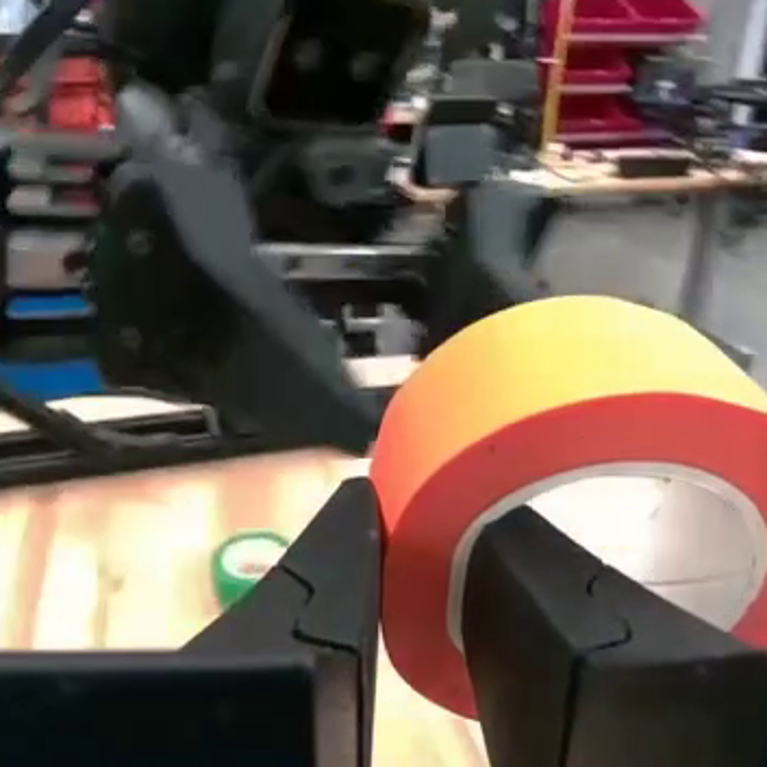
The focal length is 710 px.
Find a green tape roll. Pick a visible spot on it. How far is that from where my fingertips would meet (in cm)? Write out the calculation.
Where the fingertips would meet: pixel (412, 506), depth ≈ 10.9 cm
Green tape roll: pixel (246, 555), depth ≈ 51.8 cm
Forward = object depth − fingertip depth = 51.8 − 10.9 = 40.9 cm
Right of the fingertips ≈ -8.2 cm
Down from the fingertips ≈ 10.6 cm
Total distance = √(forward² + right² + down²) = √(40.9² + (-8.2)² + 10.6²) = 43.0 cm
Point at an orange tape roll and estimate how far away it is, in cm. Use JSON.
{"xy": [581, 413], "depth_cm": 7.9}
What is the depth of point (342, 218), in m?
0.212
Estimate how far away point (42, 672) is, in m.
0.035
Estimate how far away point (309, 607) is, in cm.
6.5
